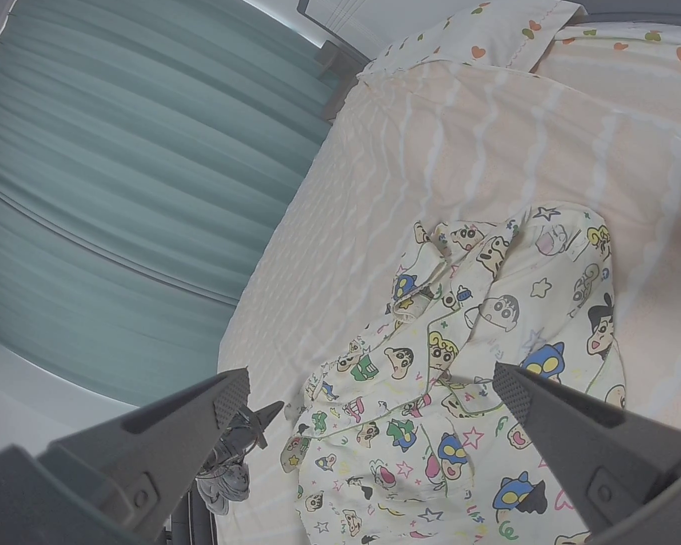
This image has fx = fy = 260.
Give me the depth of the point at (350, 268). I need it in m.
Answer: 0.549 metres.
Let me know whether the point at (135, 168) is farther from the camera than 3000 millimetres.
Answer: No.
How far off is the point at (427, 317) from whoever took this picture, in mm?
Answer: 293 millimetres.
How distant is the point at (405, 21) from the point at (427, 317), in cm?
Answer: 82.5 centimetres.
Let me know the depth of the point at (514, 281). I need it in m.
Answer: 0.235 metres.
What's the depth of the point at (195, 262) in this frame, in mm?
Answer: 1614 millimetres.
